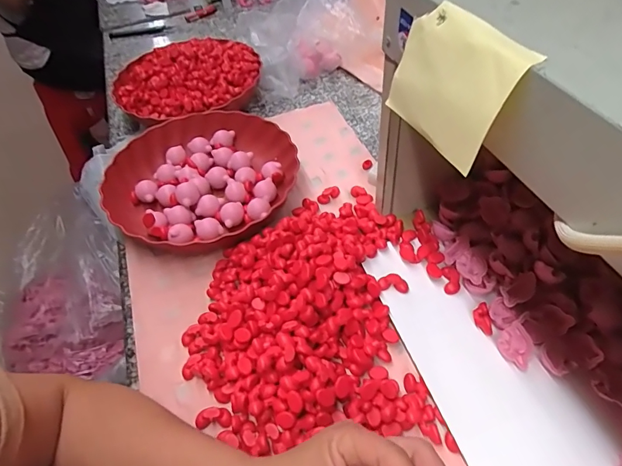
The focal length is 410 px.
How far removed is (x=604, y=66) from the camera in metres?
0.201

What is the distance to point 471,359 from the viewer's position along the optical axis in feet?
1.326

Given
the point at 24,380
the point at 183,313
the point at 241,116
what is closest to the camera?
the point at 24,380

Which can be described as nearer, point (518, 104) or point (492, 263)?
point (518, 104)

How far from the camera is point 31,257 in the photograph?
1.193 m

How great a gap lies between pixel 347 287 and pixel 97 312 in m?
0.876

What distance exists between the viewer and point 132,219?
1.660 ft

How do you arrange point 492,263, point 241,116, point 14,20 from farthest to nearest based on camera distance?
1. point 14,20
2. point 241,116
3. point 492,263

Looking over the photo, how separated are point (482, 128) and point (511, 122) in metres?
0.014

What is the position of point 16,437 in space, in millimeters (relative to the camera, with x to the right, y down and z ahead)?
(-193, 133, 267)

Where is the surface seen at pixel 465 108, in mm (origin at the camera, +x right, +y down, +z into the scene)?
(89, -72, 235)

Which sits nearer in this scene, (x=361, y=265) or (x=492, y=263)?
(x=492, y=263)

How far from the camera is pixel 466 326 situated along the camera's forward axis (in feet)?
1.344

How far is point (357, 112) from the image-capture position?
65.3cm

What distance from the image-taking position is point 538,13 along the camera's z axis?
236 mm

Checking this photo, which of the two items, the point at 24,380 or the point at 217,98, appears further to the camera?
the point at 217,98

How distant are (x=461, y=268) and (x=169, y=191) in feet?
1.221

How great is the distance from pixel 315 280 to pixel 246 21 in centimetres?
64.6

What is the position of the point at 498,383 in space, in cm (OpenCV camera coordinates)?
(17.7, 14.3, 38.7)

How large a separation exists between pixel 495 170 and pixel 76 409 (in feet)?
1.476

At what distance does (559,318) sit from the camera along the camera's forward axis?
1.213ft

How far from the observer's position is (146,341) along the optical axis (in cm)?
43.3

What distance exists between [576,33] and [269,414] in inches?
13.90
